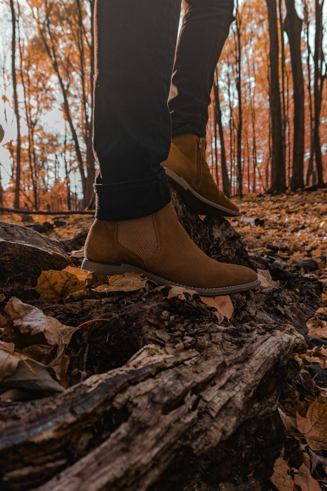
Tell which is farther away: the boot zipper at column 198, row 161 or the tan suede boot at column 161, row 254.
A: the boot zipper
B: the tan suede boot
A

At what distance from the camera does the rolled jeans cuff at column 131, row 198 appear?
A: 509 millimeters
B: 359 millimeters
A

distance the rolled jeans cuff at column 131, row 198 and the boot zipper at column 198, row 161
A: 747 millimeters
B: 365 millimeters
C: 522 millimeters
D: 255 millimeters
D

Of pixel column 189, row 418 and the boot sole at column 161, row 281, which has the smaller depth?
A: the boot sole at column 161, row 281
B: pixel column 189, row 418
B

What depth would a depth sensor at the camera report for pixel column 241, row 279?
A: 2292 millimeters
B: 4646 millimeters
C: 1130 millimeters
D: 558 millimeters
D

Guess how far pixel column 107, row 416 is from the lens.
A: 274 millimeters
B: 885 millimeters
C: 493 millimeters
A

